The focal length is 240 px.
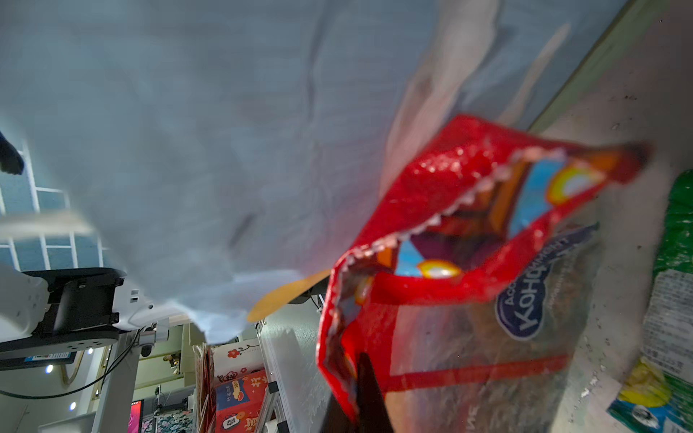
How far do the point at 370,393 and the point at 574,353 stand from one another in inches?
8.94

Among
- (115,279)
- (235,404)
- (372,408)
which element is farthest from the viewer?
(235,404)

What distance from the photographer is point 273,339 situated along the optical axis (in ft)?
2.641

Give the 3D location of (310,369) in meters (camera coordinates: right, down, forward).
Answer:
(-0.092, 0.322, 0.578)

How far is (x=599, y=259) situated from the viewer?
192mm

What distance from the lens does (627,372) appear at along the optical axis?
0.178 meters

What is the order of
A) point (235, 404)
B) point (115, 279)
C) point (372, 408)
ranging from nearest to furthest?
1. point (372, 408)
2. point (115, 279)
3. point (235, 404)

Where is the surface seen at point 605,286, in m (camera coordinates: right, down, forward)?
(0.200, 0.045, 0.189)

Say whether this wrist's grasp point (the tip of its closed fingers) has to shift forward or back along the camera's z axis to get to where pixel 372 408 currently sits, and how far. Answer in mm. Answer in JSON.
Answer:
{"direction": "back", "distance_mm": 29}

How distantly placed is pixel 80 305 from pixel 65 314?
14mm

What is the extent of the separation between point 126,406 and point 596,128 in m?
0.976

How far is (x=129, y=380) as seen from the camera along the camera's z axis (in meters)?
0.629

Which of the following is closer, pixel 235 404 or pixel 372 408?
pixel 372 408

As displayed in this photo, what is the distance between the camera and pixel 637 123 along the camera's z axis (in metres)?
0.174

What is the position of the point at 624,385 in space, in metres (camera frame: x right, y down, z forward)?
(0.199, 0.108, 0.174)

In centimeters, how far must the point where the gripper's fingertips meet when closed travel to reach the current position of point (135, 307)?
36.4

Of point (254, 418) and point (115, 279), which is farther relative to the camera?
point (254, 418)

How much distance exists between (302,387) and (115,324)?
0.434 metres

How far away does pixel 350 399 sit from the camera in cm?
7.1

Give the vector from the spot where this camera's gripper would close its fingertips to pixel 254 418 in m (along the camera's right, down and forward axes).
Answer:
(-0.304, 0.525, 0.677)

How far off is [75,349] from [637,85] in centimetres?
61.0

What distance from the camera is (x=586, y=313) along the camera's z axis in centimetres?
19.3

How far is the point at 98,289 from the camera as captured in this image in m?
0.298

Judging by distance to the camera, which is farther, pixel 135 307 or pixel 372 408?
pixel 135 307

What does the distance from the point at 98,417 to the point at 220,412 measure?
0.316 m

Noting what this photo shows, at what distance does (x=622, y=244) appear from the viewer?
0.601 ft
